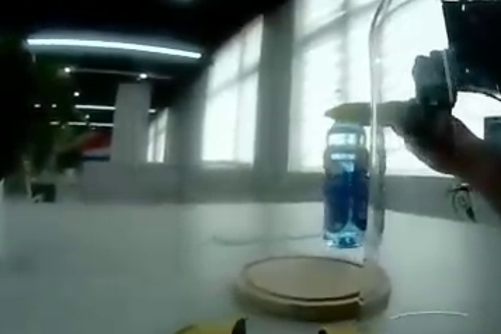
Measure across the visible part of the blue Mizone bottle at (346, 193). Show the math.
Real size ≈ 17.7 cm
Opposite edges: (346, 124), (346, 247)
Size in pixels = 247 − 124 = 123 px
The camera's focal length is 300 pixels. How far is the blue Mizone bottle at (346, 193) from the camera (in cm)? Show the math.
Distance = focal length × real size / size in pixels = 300 × 17.7 / 123 = 43.2 cm
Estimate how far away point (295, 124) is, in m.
2.53
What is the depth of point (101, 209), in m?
0.85
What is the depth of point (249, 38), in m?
3.47
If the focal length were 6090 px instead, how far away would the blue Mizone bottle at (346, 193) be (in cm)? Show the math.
Distance = focal length × real size / size in pixels = 6090 × 17.7 / 123 = 876.4 cm
